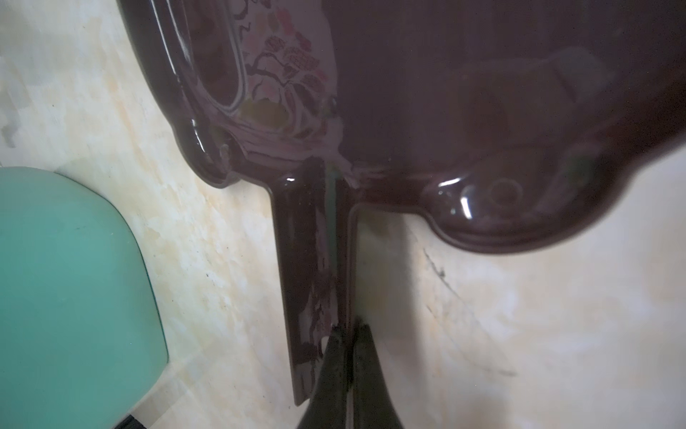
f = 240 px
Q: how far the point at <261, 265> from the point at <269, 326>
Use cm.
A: ~3.6 centimetres
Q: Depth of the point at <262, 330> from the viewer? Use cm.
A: I'd say 13.4 centimetres.
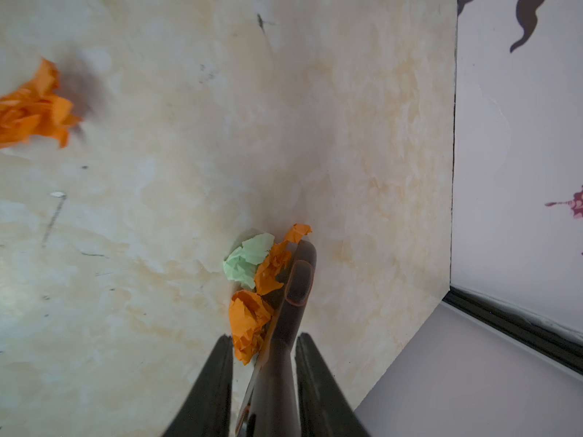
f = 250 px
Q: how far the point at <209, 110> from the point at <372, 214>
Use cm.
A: ~24.5 centimetres
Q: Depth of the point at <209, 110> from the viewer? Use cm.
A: I'd say 17.5 centimetres.
